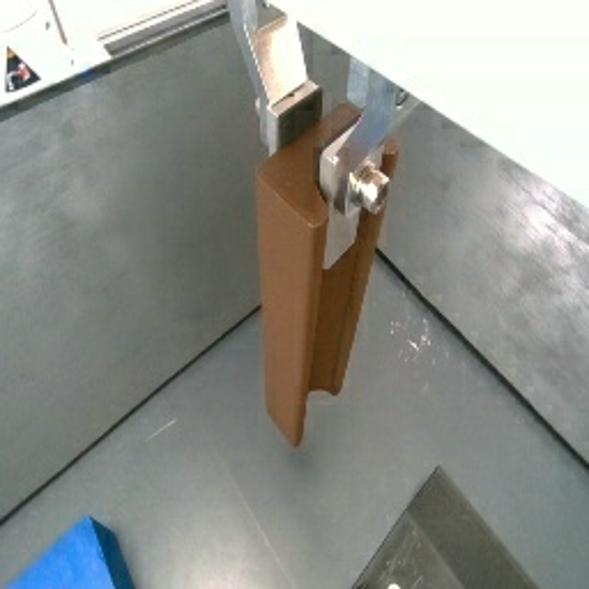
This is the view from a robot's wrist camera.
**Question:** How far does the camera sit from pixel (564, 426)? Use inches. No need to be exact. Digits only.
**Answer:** 13

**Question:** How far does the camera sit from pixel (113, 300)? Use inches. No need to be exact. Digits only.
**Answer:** 13

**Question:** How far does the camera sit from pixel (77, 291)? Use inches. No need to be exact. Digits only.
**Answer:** 12

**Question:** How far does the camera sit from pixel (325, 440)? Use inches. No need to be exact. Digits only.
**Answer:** 13

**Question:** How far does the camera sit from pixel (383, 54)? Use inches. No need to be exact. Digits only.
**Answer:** 3

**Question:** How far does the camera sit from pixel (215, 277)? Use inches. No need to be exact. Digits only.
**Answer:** 14

